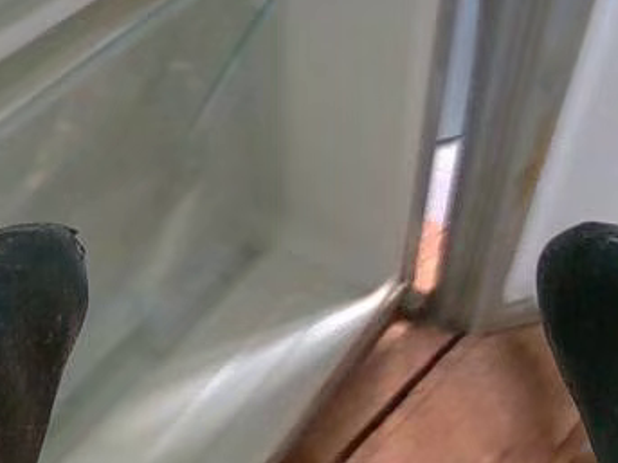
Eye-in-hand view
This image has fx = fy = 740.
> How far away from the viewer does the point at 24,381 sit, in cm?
7.9 cm.
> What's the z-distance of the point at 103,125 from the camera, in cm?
30.2 cm.
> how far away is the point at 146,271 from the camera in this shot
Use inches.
15.6 in.
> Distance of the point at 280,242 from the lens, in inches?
19.6 in.
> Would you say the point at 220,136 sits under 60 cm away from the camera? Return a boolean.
True
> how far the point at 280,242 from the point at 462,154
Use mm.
156 mm.
